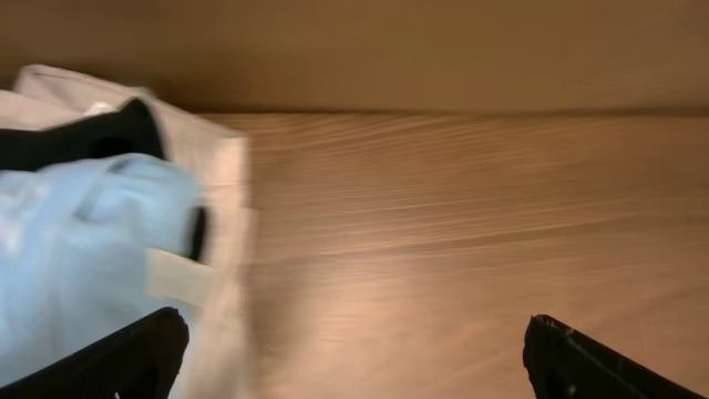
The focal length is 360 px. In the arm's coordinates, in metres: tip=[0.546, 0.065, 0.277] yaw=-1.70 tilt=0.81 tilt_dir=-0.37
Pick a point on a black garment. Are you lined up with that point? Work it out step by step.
Black garment: at (114, 133)
Spot straight below the gripper: (283, 322)
Offset right in the picture ≈ -0.126 m
Offset up in the picture ≈ 0.116 m
Picture right, in the arm's axes = (cos(yaw), sin(yaw)) = (cos(-1.70), sin(-1.70)) = (-0.129, -0.992)
Picture up, in the arm's axes = (-sin(yaw), cos(yaw)) = (0.992, -0.129)
Move = offset right × picture right + offset up × picture up = -0.126 × (-0.129, -0.992) + 0.116 × (0.992, -0.129) = (0.131, 0.110) m
New position = tip + move = (0.546, 0.065) + (0.131, 0.110) = (0.677, 0.175) m
Length of the move = √(0.131² + 0.110²) = 0.171 m
Lined up (within 0.02 m)? 0.171 ≥ 0.02, so no
